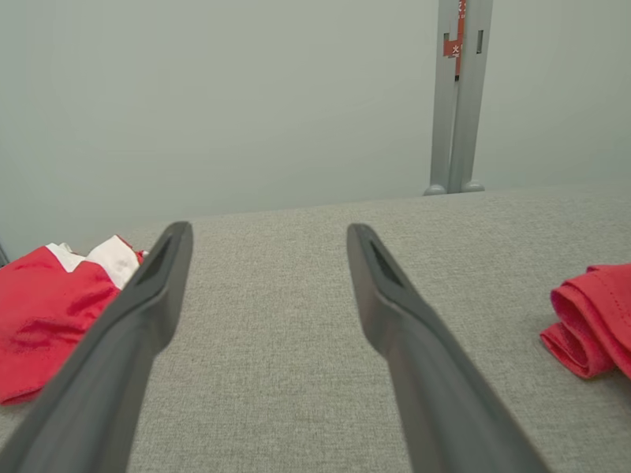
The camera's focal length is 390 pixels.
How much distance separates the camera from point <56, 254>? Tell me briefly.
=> Close to 12.5 inches.
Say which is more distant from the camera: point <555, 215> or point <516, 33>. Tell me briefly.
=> Farther: point <516, 33>
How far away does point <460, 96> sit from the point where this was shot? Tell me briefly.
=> Approximately 26.3 inches.
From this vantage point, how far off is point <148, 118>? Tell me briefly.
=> Its depth is about 25.7 inches.
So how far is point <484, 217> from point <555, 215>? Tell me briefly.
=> The distance is about 2.3 inches.
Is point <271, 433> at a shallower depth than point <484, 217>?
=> Yes
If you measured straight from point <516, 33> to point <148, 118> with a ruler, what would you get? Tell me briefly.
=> approx 24.3 inches
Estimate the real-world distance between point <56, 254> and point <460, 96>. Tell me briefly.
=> It's about 25.2 inches.
